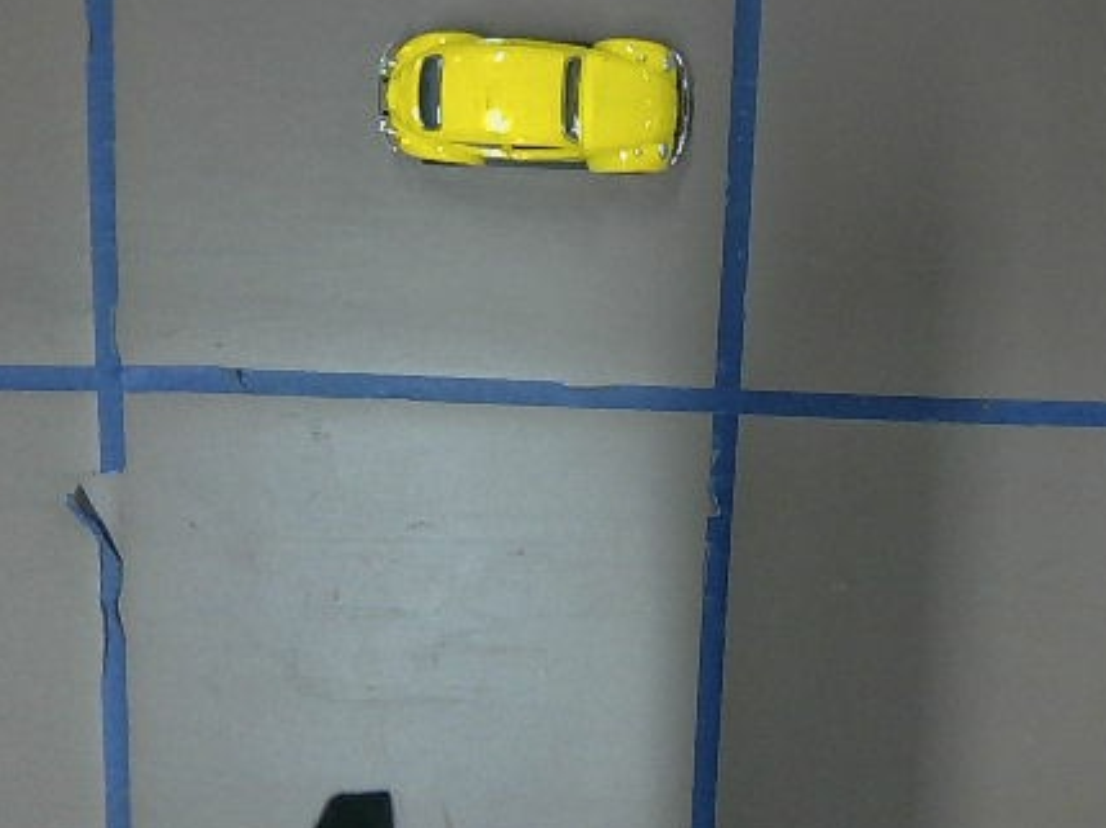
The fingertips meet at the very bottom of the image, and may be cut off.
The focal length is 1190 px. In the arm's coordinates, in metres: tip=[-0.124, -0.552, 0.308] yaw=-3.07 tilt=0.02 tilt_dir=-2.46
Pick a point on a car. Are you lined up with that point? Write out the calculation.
Car: pixel (464, 96)
Where the gripper would land: (680, 461)
Offset right in the image ≈ -0.074 m
Offset up in the image ≈ 0.139 m
Image right, in the arm's axes = (cos(yaw), sin(yaw)) = (cos(-3.07), sin(-3.07)) = (-0.997, -0.072)
Image up, in the arm's axes = (-sin(yaw), cos(yaw)) = (0.072, -0.997)
Move = offset right × image right + offset up × image up = -0.074 × (-0.997, -0.072) + 0.139 × (0.072, -0.997) = (0.084, -0.133) m
New position = tip + move = (-0.124, -0.552) + (0.084, -0.133) = (-0.040, -0.685) m
Length of the move = √(0.084² + (-0.133)²) = 0.157 m
Lined up (within 0.02 m)? 0.157 ≥ 0.02, so no
